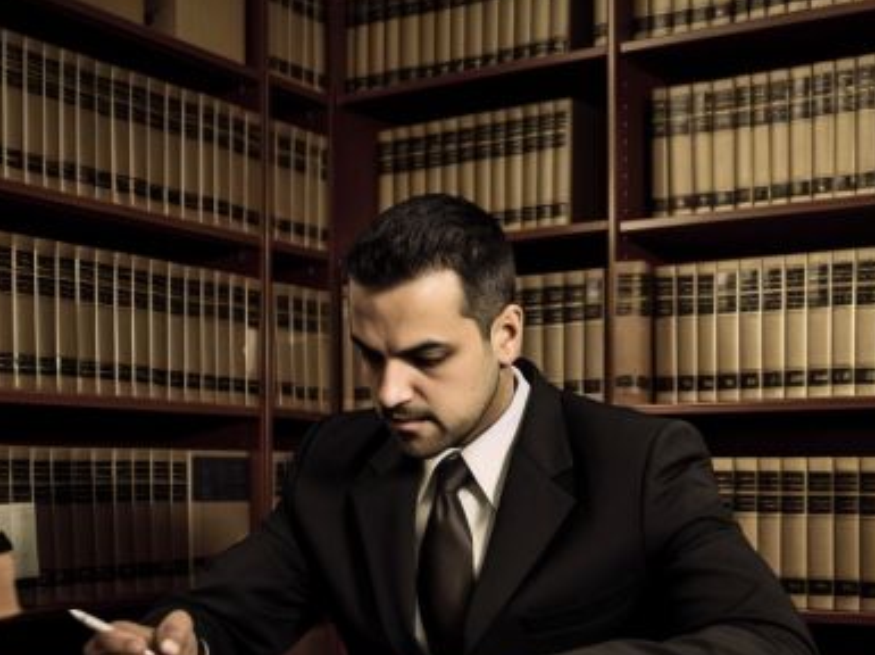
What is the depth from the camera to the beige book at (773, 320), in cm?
266.8
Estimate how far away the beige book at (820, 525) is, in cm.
260.4
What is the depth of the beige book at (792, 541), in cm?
263.1
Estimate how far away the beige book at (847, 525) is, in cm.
257.6
